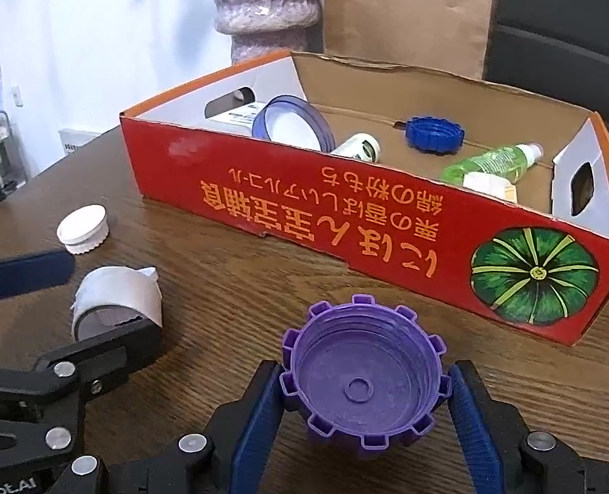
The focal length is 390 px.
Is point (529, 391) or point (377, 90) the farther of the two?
point (377, 90)

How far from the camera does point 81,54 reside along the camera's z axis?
0.77 m

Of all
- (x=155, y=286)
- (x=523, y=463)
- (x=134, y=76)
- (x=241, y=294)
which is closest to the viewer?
(x=523, y=463)

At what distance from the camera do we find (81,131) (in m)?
0.94

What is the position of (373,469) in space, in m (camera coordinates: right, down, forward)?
(0.024, 0.084, 0.126)

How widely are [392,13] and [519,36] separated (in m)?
0.14

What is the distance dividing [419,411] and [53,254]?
0.17 m

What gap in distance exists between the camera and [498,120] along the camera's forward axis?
311 millimetres

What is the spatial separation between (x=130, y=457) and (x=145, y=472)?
80mm

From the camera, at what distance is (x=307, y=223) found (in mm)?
206

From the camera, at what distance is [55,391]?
0.09 m

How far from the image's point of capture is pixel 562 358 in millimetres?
153

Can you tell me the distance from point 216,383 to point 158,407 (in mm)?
29

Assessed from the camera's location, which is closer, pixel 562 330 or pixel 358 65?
pixel 562 330

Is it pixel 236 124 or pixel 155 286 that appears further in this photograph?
pixel 236 124

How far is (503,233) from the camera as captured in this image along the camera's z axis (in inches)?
5.66

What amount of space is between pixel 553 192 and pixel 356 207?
0.626ft

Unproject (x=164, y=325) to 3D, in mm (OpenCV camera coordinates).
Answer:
(-74, 39, 190)

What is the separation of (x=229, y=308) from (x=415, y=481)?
123 mm

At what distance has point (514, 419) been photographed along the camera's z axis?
7.7cm

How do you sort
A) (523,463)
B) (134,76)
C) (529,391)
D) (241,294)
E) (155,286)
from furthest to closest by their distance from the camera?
(134,76)
(241,294)
(155,286)
(529,391)
(523,463)

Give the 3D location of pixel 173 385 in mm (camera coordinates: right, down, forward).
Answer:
(-62, 62, 162)

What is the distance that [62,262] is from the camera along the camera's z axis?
0.17m
